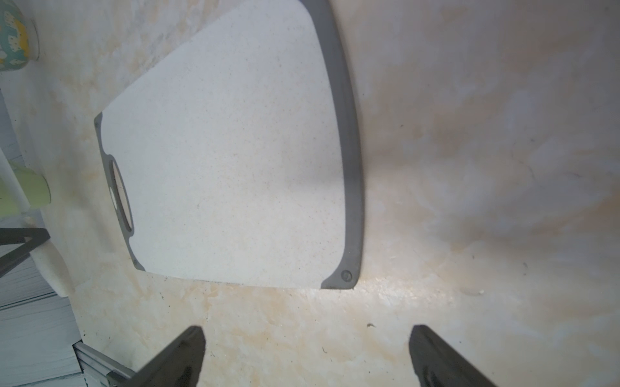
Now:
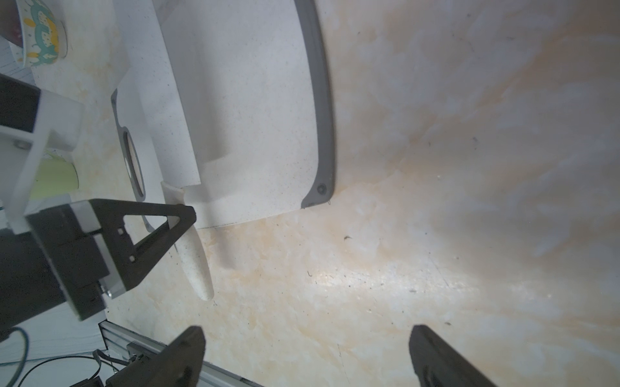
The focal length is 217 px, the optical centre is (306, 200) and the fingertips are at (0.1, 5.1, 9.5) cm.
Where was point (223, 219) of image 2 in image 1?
[227, 277]
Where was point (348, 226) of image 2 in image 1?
[372, 315]
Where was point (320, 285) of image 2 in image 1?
[336, 364]
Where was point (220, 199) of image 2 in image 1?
[224, 256]
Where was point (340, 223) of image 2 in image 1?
[363, 310]
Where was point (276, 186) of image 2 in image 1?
[292, 260]
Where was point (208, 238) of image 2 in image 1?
[207, 289]
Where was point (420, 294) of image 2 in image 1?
out of view
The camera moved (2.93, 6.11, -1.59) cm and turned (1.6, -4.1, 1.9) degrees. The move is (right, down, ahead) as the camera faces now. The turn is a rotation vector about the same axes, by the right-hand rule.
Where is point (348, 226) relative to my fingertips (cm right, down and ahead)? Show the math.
Same point in image 1: (372, 315)
Lens distortion: small
Without the rotation = (372, 315) rotated by (-1.6, 4.1, -1.9) degrees = (395, 323)
Shift in y = 323 − 226 = 97 px
Pixels from centre = 323 − 200 = 123 px
Depth = (focal length × move down − pixels from centre × move ahead) ÷ shift = (217 × 6.11 − 123 × (-1.59)) ÷ 97 = (1325.87 − (-195.57)) ÷ 97 = 1521.44 ÷ 97 = 15.7 cm
Right of the camera = (x − centre x) × depth ÷ focal length = (348 − 306) × 15.7 ÷ 217 = 3.0 cm
Down from the camera = (y − centre y) × depth ÷ focal length = (226 − 200) × 15.7 ÷ 217 = 1.9 cm
Offset = (right, down, depth) − fingertips = (3.0, 1.9, 15.7) − (0.1, 5.1, 9.5) = (2.9, -3.2, 6.2) cm
Is that point where the fingertips would close? no
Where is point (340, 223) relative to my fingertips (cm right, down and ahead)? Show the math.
Same point in image 1: (363, 310)
Lens distortion: small
Without the rotation = (363, 310) rotated by (-1.6, 4.1, -1.9) degrees = (385, 318)
Shift in y = 318 − 223 = 95 px
Pixels from centre = 318 − 200 = 118 px
Depth = (focal length × move down − pixels from centre × move ahead) ÷ shift = (217 × 6.11 − 118 × (-1.59)) ÷ 95 = (1325.87 − (-187.62)) ÷ 95 = 1513.49 ÷ 95 = 15.9 cm
Right of the camera = (x − centre x) × depth ÷ focal length = (340 − 306) × 15.9 ÷ 217 = 2.5 cm
Down from the camera = (y − centre y) × depth ÷ focal length = (223 − 200) × 15.9 ÷ 217 = 1.7 cm
Offset = (right, down, depth) − fingertips = (2.5, 1.7, 15.9) − (0.1, 5.1, 9.5) = (2.4, -3.4, 6.4) cm
Is that point where the fingertips would close? no
